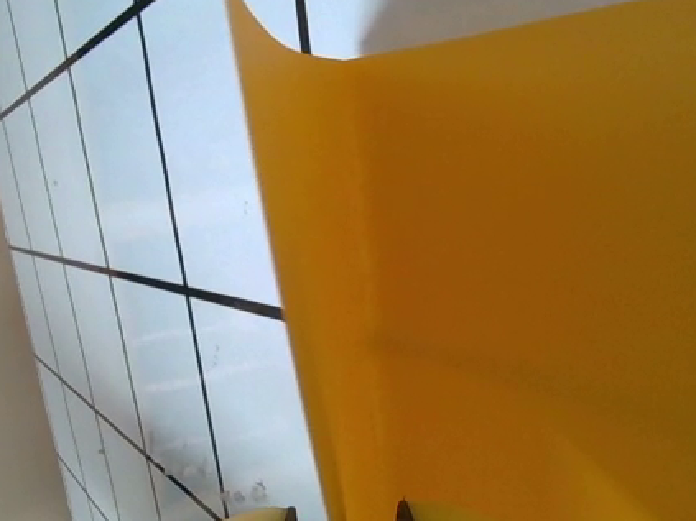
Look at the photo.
Please tell me the depth of the spot at pixel (435, 12) as seen from the camera. Use a full sentence.
Answer:
The distance from the camera to the spot at pixel (435, 12) is 4.6 in.
How long would a straight line from the spot at pixel (647, 53) to the spot at pixel (649, 94) be? Use a full sentence.
Answer:
The spot at pixel (649, 94) lies at a distance from the spot at pixel (647, 53) of about 0.2 in.
distance the spot at pixel (637, 497) and the spot at pixel (435, 12)
Use a full sentence.
Answer:
In the real scene, the spot at pixel (637, 497) and the spot at pixel (435, 12) are separated by 3.5 in, point to point.
How much extra distance from the camera does the spot at pixel (124, 245) have compared with the spot at pixel (649, 94)? Use a full sentence.
Answer:
Relative to the spot at pixel (649, 94), the spot at pixel (124, 245) is further back by 8.0 in.
